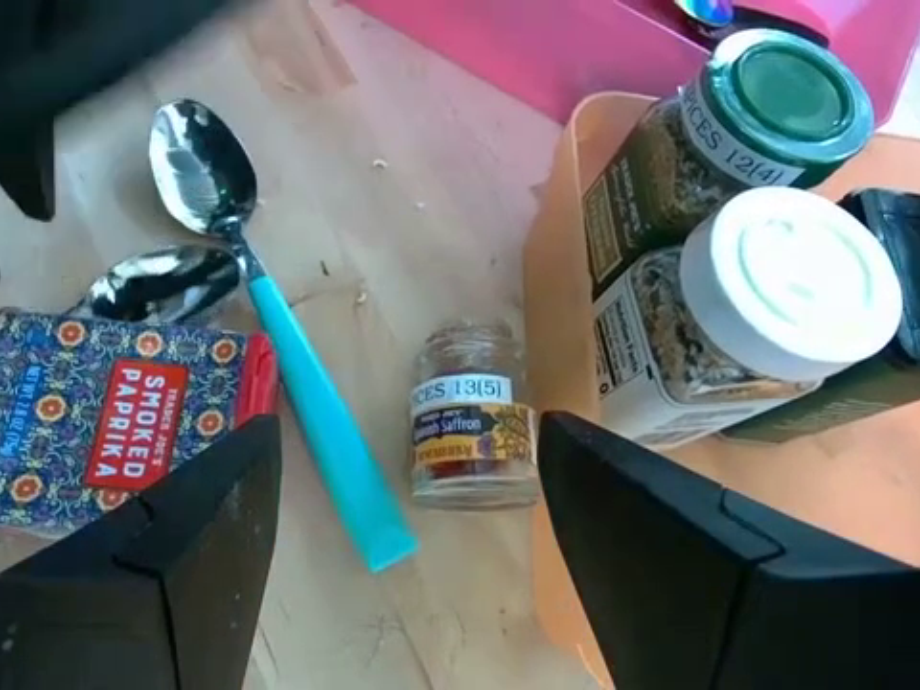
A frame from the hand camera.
- the white lid near 786,275 offset left or right of the jaws: Right: 8.1 cm
- Tool tip up/down in camera frame to the orange tray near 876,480: Down
- claw alignment to the green lid near 786,98: Right: 9.6 cm and up: 5.9 cm
- the orange tray left-right relation to gripper: Right
- vertical aim offset for the white lid near 786,275, gripper frame: Up: 2.2 cm
